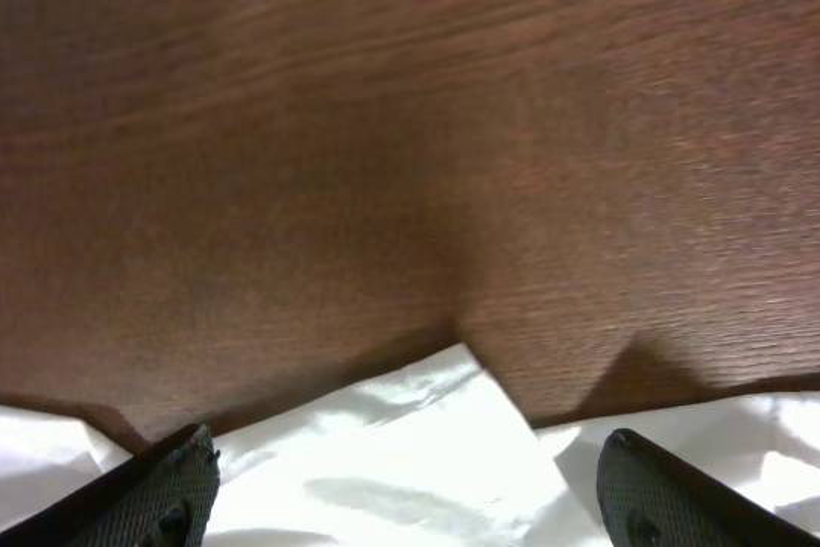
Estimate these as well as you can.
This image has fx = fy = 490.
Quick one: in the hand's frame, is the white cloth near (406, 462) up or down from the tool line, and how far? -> 1.9 inches down.
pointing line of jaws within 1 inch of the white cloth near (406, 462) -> Nope.
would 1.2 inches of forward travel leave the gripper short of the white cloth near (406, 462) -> Yep.
